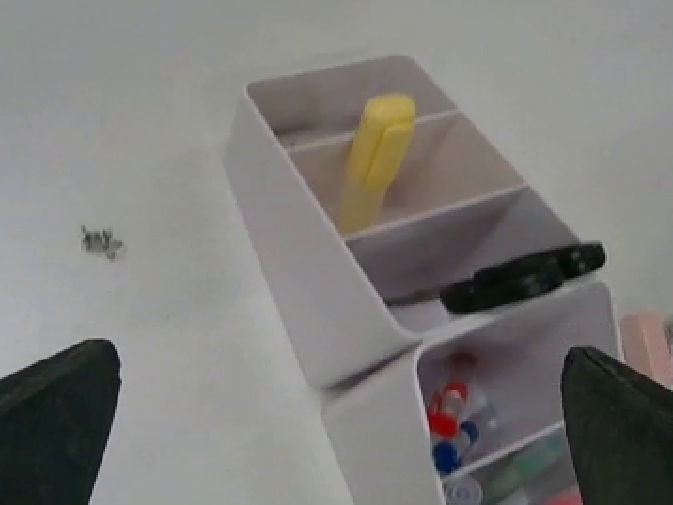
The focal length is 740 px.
measured depth of the yellow highlighter (cm) ... 30.3
the yellow highlighter offset left or right (cm; count right as positive) ... 1.5
